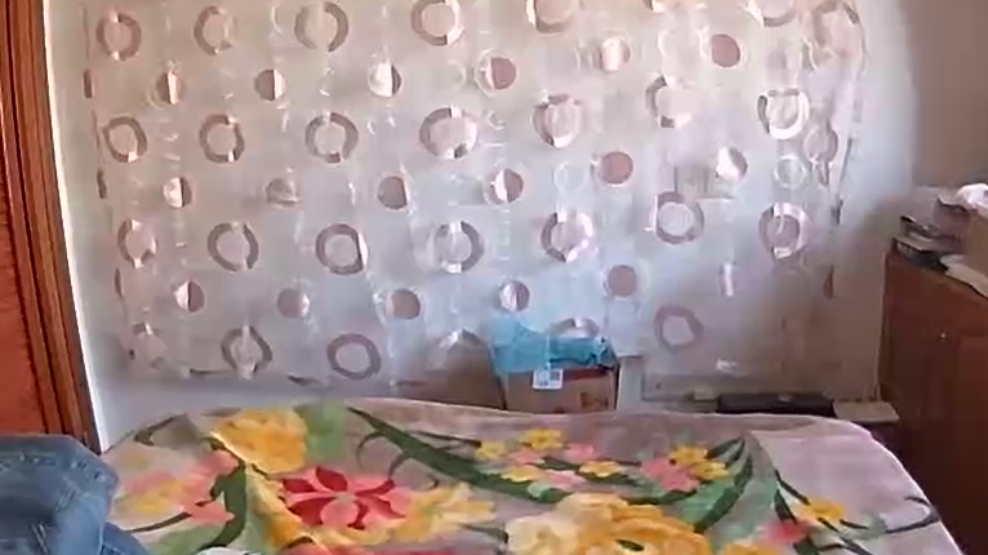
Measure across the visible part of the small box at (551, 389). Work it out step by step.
Real size ≈ 28.6 cm
Edges: (502, 389), (618, 389)
Apparent size = 618 - 502 = 116 px
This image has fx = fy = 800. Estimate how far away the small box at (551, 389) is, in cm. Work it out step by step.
Distance from the camera = focal length × real size / apparent size = 800 × 28.6 / 116 = 197.2 cm
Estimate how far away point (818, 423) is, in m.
1.406
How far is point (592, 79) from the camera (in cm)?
188.6
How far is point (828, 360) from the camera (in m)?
1.980
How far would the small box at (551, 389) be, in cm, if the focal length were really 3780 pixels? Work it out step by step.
Distance from the camera = focal length × real size / apparent size = 3780 × 28.6 / 116 = 932.0 cm
